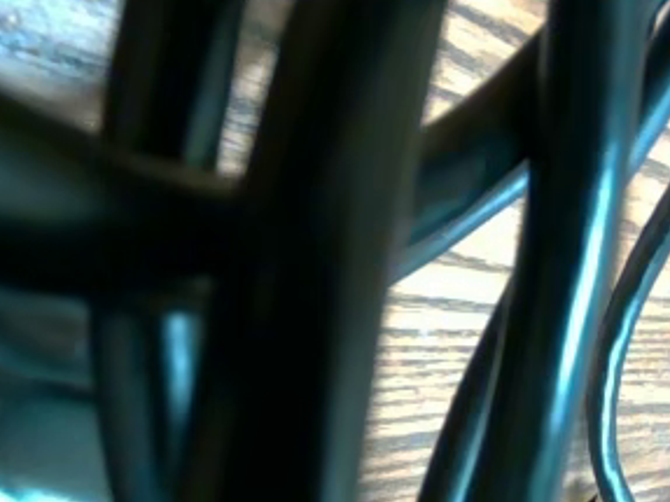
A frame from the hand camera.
Q1. What depth does the camera see the surface at x=601, y=43 at (centimetres)? Answer in JSON.
A1. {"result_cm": 5.0}

Q2. Which object, the surface at x=498, y=225 or the surface at x=563, y=286, has more distance to the camera? Answer in JSON.
A2. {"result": "surface at x=498, y=225"}

Q3. Camera distance of the surface at x=171, y=103 (centimetres)? Answer in JSON.
A3. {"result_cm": 5.8}

Q4. Where along the depth axis is the surface at x=271, y=260, counting from the camera (centimetres)? Answer in JSON.
A4. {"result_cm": 4.9}

Q5. Where along the depth axis is the surface at x=54, y=451, counting from the camera (centimetres)? Answer in JSON.
A5. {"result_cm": 6.1}

